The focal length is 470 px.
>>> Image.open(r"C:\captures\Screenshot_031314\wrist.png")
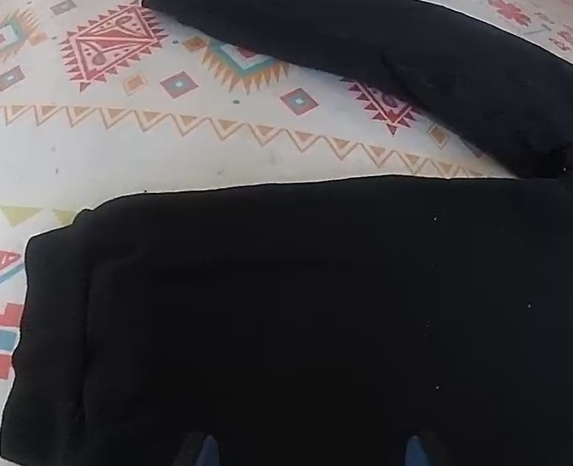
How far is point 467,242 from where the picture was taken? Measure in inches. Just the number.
8.6

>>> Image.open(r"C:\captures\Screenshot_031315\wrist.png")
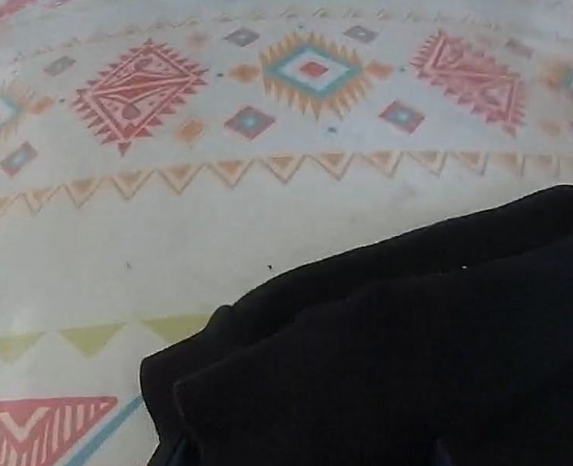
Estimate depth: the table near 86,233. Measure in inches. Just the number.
6.9

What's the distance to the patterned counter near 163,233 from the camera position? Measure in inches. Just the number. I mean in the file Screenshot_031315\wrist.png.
6.8

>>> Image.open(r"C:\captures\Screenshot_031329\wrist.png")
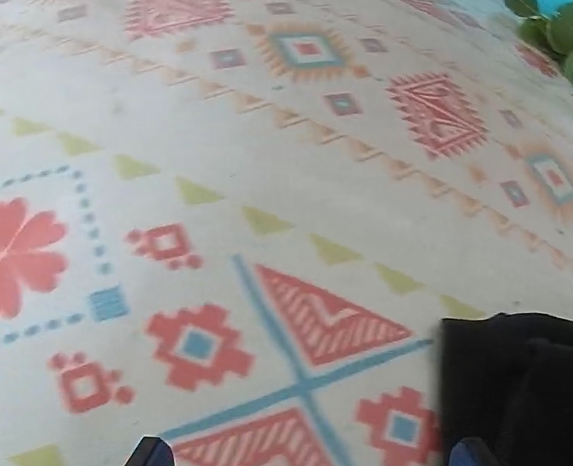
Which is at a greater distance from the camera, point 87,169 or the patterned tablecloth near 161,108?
patterned tablecloth near 161,108

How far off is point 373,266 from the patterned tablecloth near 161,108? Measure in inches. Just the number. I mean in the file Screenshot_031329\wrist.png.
5.1

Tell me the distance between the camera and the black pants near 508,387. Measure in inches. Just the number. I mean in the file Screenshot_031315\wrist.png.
4.5

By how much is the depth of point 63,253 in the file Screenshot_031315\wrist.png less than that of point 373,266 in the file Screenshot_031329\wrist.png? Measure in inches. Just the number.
1.2

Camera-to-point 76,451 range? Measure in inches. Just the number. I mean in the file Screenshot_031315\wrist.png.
4.8

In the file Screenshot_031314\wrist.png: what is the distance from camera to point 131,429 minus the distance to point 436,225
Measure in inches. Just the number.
-2.7

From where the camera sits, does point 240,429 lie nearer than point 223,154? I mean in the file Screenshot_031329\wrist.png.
yes

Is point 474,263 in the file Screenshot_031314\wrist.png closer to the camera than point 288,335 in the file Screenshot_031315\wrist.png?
no

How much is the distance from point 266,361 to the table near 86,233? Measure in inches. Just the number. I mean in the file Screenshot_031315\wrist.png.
3.9

